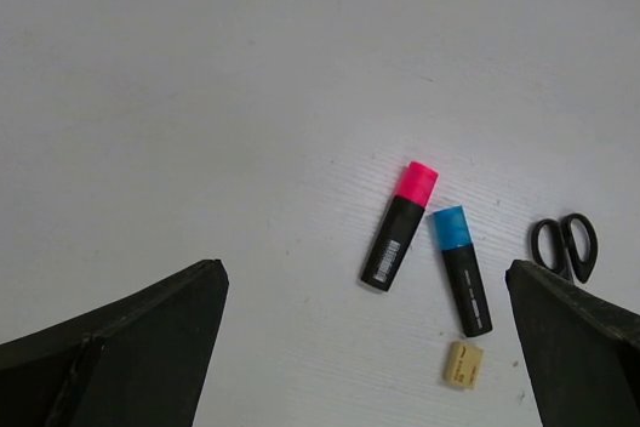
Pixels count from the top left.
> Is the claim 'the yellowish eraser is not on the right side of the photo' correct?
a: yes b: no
b
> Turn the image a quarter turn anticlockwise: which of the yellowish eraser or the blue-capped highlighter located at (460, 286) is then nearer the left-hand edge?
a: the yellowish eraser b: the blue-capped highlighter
b
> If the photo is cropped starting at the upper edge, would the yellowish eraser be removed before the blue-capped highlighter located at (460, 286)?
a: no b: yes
a
